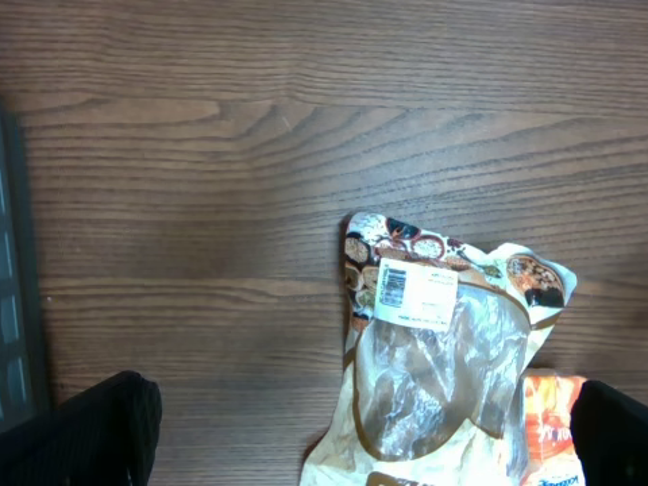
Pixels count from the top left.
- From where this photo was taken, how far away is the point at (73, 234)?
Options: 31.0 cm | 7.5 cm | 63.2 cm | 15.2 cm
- 31.0 cm
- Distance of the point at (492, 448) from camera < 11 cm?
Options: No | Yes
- No
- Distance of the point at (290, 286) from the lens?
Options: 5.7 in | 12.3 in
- 12.3 in
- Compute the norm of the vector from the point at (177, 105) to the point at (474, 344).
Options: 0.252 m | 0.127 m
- 0.252 m
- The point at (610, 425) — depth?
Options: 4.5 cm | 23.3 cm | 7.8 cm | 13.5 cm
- 7.8 cm
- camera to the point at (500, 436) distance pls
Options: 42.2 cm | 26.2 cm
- 26.2 cm
